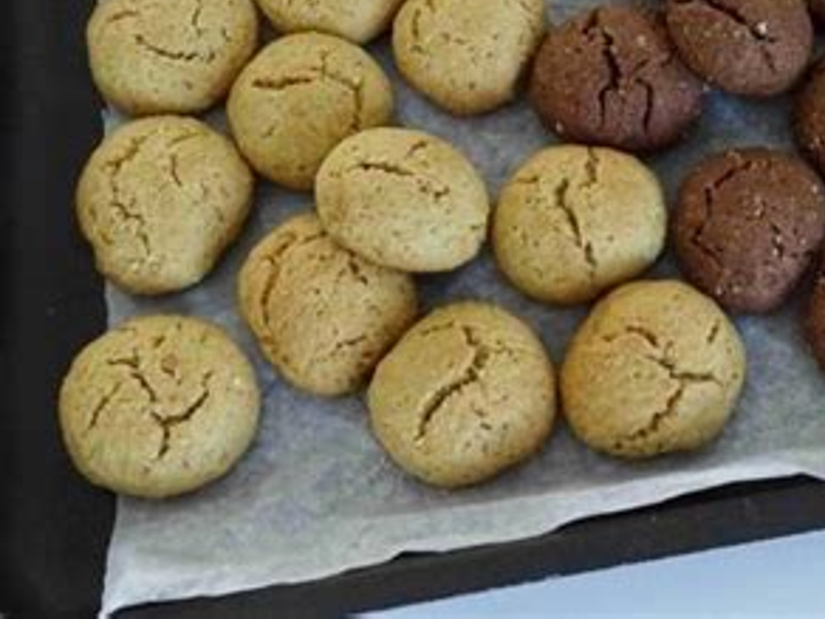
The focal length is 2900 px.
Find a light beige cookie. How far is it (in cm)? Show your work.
Location: (159, 405)
Endpoints: (63, 433), (255, 377)
Size in pixels = sqrt((255 - 63)**2 + (433 - 377)**2) = 200 px
Real size ~ 5.0 cm
Depth = focal length * real size / size in pixels = 2900 * 5.0 / 200 = 72.5 cm
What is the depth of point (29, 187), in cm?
77.8
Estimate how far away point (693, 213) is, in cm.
75.2
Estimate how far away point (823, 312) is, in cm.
73.8
